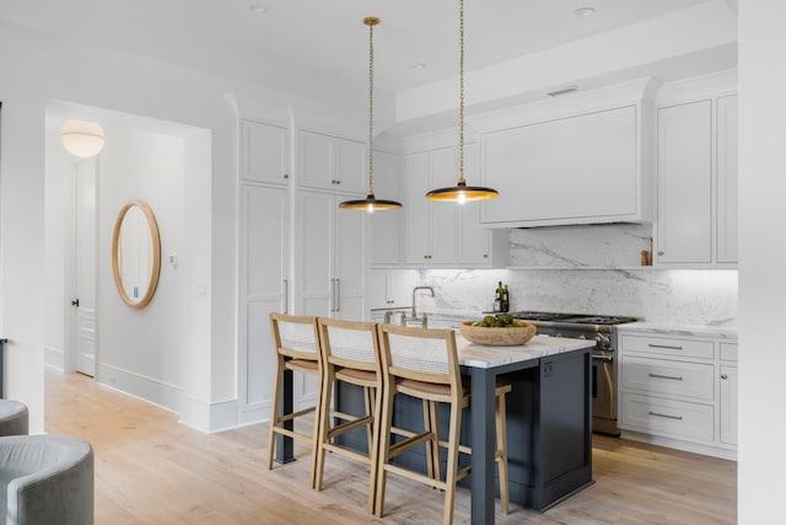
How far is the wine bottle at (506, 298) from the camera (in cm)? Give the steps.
Opposite edges: (506, 284), (505, 312)
True span ≈ 27.4 cm
Span in pixels = √((506 − 505)² + (312 − 284)²) = 28 px
Focal length ≈ 570 px
Distance from the camera = focal length × true span ÷ span in pixels = 570 × 27.4 ÷ 28 = 557.8 cm
